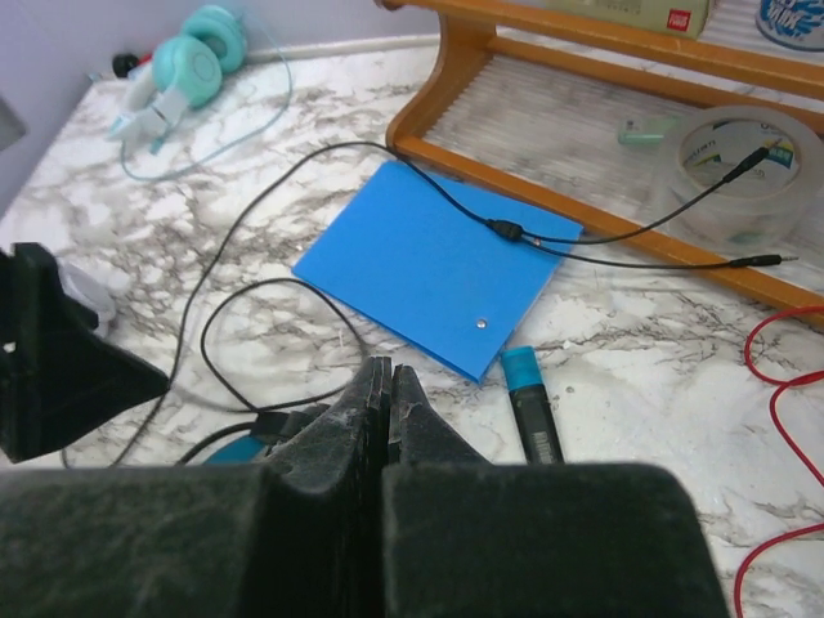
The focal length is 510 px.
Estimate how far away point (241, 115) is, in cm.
64.9
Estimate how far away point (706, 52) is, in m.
0.30
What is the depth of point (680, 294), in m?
0.40
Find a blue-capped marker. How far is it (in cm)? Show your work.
Location: (528, 393)
Edges: (513, 412), (548, 403)
Span in the image = √((548 - 513)² + (412 - 403)²) = 36 px
True span ≈ 2.6 cm
Distance from the camera = focal length · true span / span in the image = 510 · 2.6 / 36 = 36.8 cm
